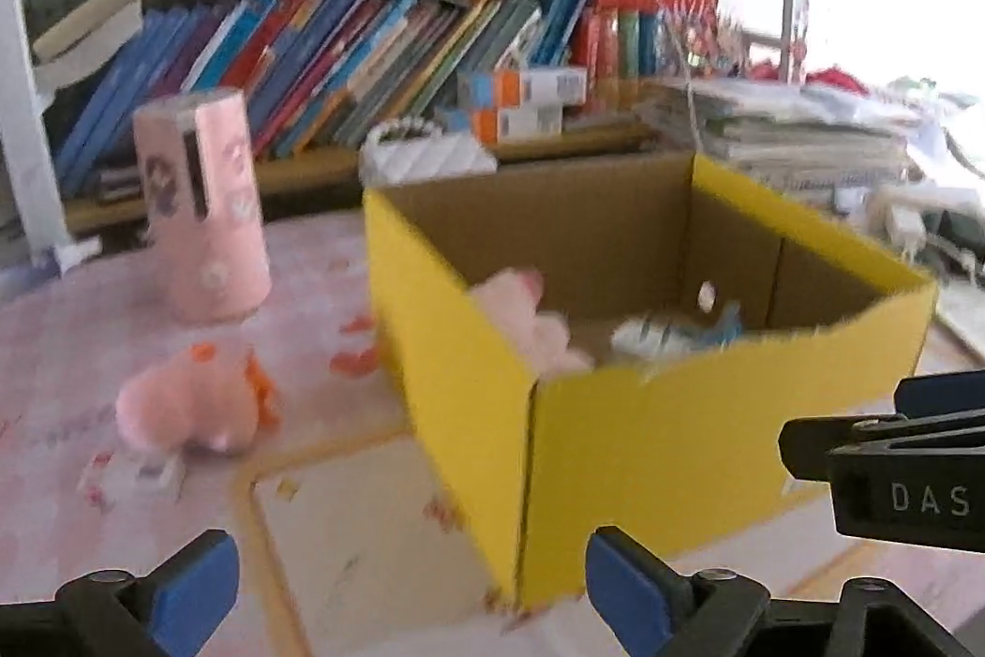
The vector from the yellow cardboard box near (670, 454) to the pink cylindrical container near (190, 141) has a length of 35.9 cm.
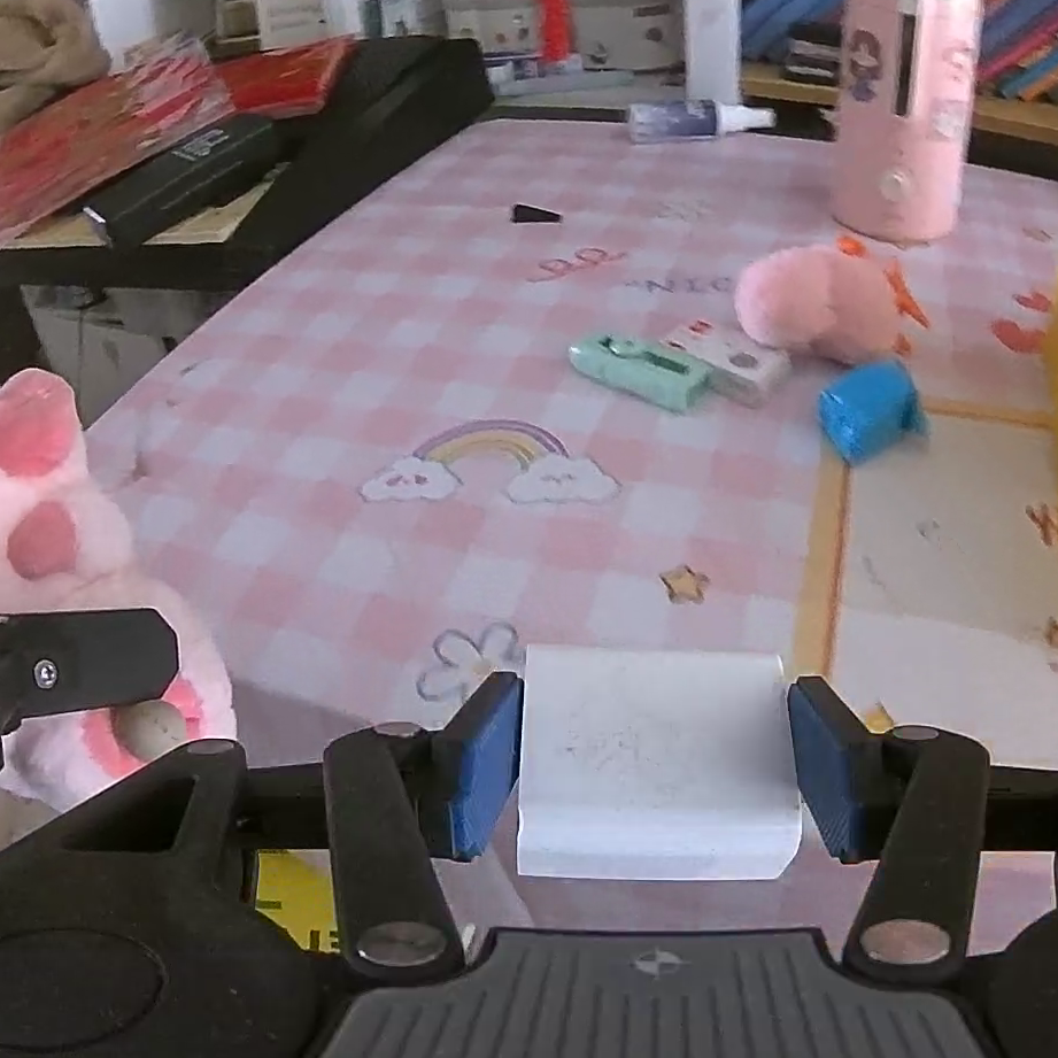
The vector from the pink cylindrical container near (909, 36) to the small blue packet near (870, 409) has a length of 24.9 cm.
